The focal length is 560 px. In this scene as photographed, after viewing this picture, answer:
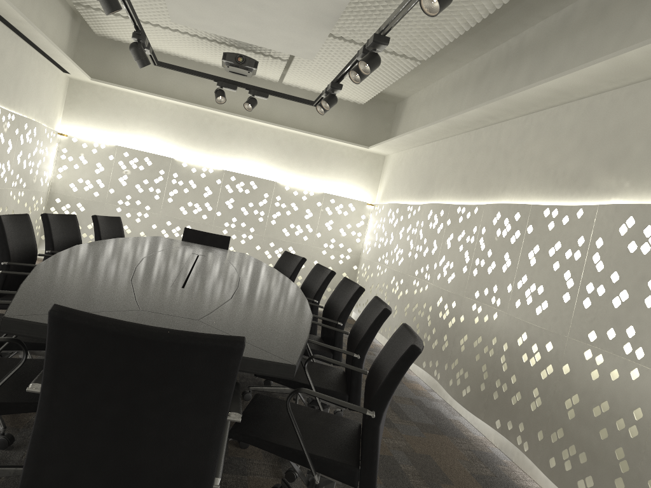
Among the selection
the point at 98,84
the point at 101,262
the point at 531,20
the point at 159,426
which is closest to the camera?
the point at 159,426

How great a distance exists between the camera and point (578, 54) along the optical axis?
128 inches

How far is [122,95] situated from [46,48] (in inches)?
56.5

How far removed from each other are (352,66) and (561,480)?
2.63 metres

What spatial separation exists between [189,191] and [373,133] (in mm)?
2304

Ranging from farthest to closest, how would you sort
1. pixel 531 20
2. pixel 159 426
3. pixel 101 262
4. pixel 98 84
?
pixel 98 84 → pixel 531 20 → pixel 101 262 → pixel 159 426

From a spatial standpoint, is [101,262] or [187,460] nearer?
[187,460]

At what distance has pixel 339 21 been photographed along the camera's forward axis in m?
4.06

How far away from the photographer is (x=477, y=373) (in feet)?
11.4

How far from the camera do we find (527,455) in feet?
9.36

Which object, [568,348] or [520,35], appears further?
[520,35]

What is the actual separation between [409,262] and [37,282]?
3671 mm

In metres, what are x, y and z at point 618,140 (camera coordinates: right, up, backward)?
(1.43, 0.50, -2.75)

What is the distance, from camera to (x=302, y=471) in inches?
93.5

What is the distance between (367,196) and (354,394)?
476 centimetres

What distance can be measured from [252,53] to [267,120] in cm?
131

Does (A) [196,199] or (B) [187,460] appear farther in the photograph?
(A) [196,199]

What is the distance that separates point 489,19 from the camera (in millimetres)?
3905

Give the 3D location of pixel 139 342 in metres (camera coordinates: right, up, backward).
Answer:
(-0.39, -0.20, -1.18)

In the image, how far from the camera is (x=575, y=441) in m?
2.50

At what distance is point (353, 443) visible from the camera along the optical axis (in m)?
1.80

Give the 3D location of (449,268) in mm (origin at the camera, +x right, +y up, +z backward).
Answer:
(920, -182, -4193)

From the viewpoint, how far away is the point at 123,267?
2.56 metres
